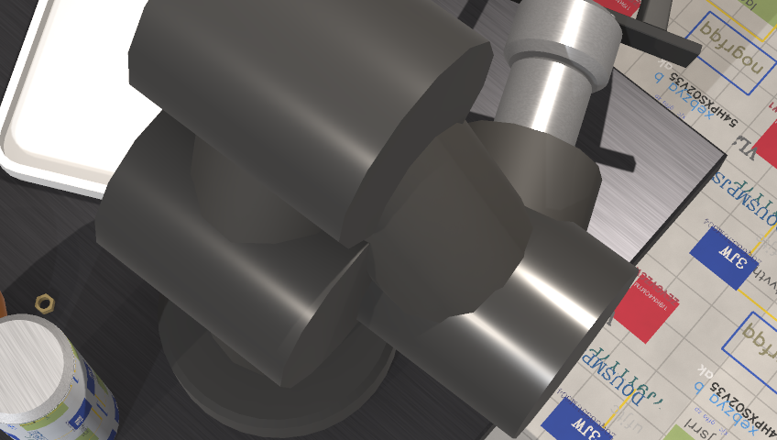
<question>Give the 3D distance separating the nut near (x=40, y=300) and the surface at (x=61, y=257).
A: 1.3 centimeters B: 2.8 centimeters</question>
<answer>B: 2.8 centimeters</answer>
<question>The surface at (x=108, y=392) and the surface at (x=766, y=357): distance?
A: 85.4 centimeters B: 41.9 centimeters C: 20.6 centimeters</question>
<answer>A: 85.4 centimeters</answer>
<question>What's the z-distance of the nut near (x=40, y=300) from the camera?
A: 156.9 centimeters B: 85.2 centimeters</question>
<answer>B: 85.2 centimeters</answer>
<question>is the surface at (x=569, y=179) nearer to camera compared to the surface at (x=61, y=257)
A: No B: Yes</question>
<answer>B: Yes</answer>
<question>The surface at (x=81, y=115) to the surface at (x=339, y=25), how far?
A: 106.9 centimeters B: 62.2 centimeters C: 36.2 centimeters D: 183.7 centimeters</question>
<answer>C: 36.2 centimeters</answer>
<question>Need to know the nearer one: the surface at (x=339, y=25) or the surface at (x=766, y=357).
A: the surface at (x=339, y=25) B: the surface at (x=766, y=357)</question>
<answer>A: the surface at (x=339, y=25)</answer>
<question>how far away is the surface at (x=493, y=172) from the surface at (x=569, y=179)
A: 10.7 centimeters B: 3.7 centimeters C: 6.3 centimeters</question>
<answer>C: 6.3 centimeters</answer>
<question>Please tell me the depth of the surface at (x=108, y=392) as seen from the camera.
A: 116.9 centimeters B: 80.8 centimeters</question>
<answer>B: 80.8 centimeters</answer>
